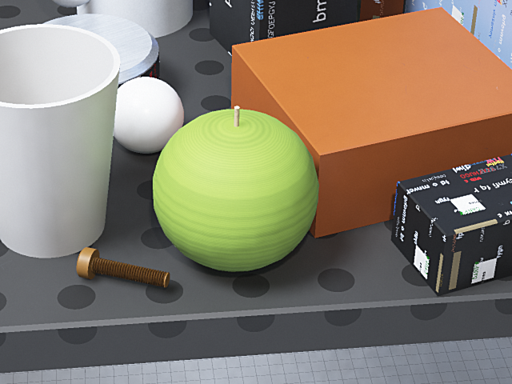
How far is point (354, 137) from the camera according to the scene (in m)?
0.647

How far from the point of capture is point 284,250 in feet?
2.028

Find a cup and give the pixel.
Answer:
(55,137)

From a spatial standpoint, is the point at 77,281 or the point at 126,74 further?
the point at 126,74

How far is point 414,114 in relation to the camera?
0.665 meters

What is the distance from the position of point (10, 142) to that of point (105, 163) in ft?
0.179

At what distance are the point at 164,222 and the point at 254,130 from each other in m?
0.063

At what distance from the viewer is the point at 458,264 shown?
24.47 inches

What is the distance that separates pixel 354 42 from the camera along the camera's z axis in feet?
2.385

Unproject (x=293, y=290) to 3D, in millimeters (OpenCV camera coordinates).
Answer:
(18, 48, 631)

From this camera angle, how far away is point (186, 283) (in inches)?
24.95

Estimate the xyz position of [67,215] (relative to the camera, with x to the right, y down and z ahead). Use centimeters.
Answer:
(-9.3, 1.2, 63.2)

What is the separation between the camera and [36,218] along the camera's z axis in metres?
0.628

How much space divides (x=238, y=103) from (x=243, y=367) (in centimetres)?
118.4

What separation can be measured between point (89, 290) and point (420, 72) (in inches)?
8.62

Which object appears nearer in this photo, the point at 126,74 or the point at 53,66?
the point at 53,66

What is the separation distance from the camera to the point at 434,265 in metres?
0.624

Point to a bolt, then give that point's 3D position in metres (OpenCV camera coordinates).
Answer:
[118, 270], at (-0.068, 0.038, 0.626)
